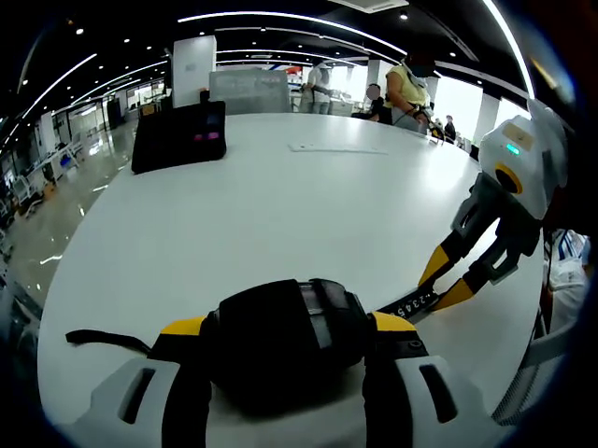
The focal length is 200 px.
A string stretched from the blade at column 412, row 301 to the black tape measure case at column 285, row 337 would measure 143mm.
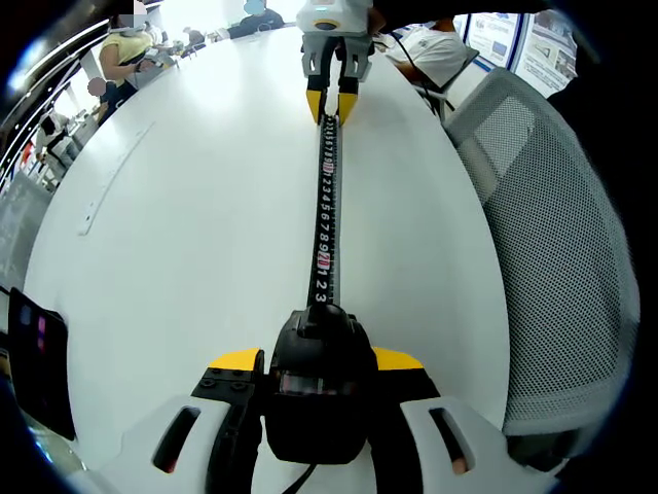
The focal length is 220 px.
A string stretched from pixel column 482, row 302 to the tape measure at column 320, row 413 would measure 192mm.
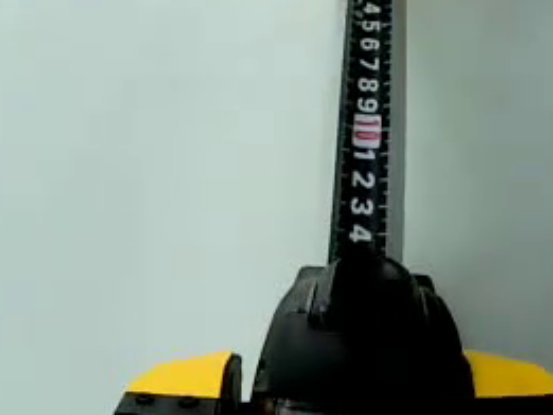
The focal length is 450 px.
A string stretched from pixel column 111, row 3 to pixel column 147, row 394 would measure 222mm.
